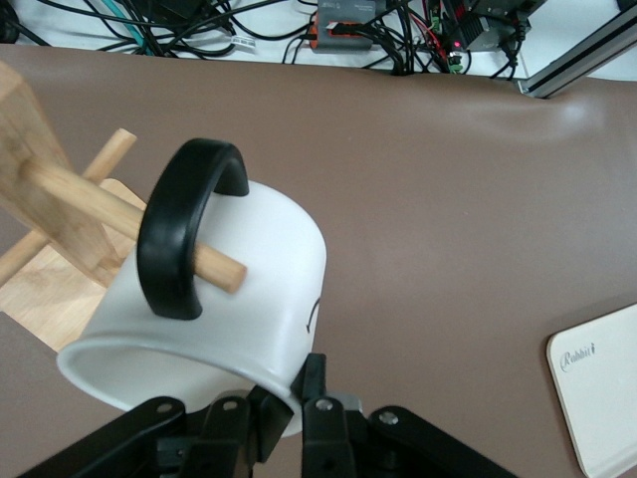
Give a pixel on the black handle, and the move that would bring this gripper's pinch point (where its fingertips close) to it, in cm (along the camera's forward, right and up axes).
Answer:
(174,234), offset (-4.8, -3.4, 6.5)

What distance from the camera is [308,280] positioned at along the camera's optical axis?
0.17 meters

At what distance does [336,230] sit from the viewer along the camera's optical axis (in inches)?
20.05

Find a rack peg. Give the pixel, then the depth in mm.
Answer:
(120, 213), 145 mm

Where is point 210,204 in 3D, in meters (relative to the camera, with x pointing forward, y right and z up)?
(0.160, -0.046, 0.016)

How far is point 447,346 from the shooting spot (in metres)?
0.53

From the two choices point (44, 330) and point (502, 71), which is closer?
point (44, 330)

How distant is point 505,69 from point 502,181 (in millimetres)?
226

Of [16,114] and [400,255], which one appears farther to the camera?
[400,255]

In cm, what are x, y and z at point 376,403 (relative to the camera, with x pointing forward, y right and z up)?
(47.6, 6.8, -19.9)

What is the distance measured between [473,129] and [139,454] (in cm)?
66.4

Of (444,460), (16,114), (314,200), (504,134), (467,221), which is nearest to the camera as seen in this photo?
(444,460)

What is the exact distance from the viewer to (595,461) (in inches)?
22.67

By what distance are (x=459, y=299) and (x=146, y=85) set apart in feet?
1.64

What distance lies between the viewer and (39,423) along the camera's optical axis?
0.35 m

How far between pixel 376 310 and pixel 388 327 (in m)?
0.03

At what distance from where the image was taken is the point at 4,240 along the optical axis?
375 millimetres

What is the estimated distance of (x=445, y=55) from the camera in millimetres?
647

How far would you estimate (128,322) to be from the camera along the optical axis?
0.13 metres
